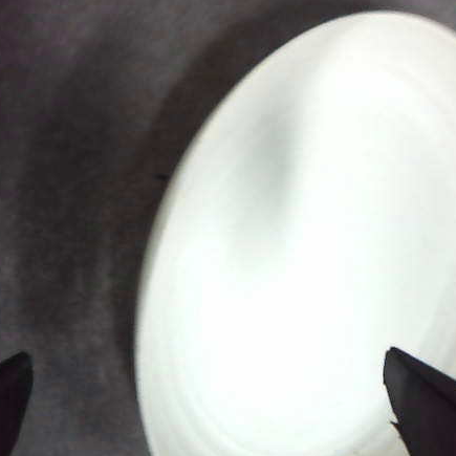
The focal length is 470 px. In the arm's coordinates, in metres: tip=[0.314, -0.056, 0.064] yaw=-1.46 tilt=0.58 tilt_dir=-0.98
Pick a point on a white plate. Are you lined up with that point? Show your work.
White plate: at (347, 214)
Spot straight below the gripper: (160, 331)
Gap right in the image ≈ 0.091 m
Gap up in the image ≈ 0.036 m
Image right, in the arm's axes = (cos(yaw), sin(yaw)) = (cos(-1.46), sin(-1.46)) = (0.111, -0.994)
Image up, in the arm's axes = (-sin(yaw), cos(yaw)) = (0.994, 0.111)
Move = gap right · image right + gap up · image up = 0.091 · (0.111, -0.994) + 0.036 · (0.994, 0.111) = (0.046, -0.086) m
Goal = tip + move = (0.314, -0.056) + (0.046, -0.086) = (0.360, -0.142) m
Distance to move = √(0.046² + (-0.086)²) = 0.098 m
Lined up (within 0.02 m)? 0.098 ≥ 0.02, so no
